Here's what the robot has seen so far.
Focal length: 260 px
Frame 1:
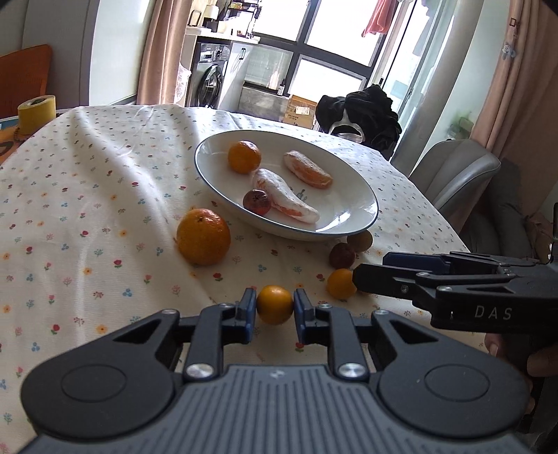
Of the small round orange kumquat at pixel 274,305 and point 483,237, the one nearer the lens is the small round orange kumquat at pixel 274,305.
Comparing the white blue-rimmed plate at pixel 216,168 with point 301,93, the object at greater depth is point 301,93.
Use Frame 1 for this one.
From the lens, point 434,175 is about one hundred eleven centimetres away.
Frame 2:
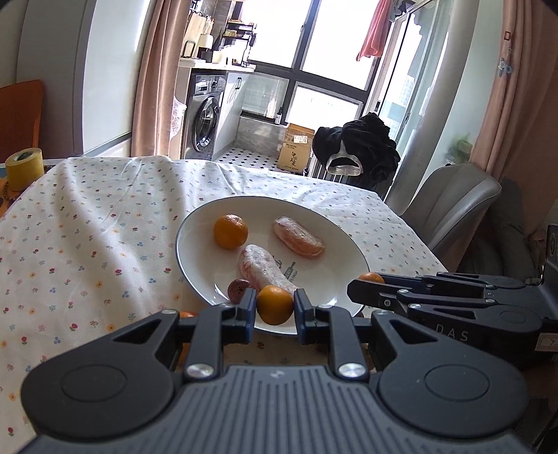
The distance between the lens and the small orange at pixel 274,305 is thirteen centimetres.
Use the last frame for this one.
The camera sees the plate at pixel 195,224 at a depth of twenty-eight centimetres.
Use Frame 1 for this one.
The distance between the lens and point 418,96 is one hundred twenty-four centimetres.
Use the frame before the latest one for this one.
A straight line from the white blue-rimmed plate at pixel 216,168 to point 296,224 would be eleven centimetres long.
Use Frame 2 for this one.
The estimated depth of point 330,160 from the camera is one hundred twenty-three centimetres.
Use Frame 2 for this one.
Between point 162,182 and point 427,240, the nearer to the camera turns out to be point 162,182.
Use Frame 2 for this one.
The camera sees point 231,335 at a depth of ten centimetres.
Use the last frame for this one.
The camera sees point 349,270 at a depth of twenty-nine centimetres.
